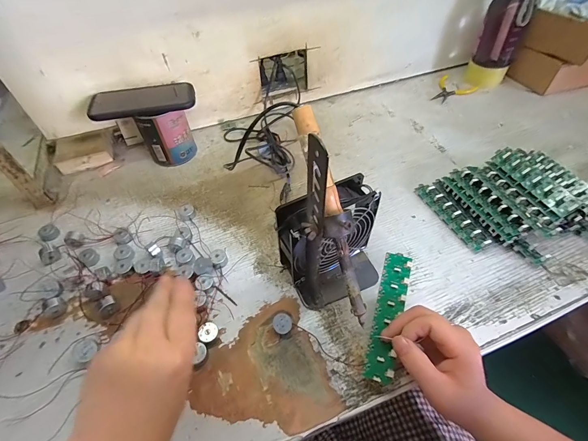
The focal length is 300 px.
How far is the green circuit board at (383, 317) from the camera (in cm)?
32.9
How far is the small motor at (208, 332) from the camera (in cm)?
35.8
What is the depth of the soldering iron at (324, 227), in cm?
27.4
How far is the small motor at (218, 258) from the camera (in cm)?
42.5
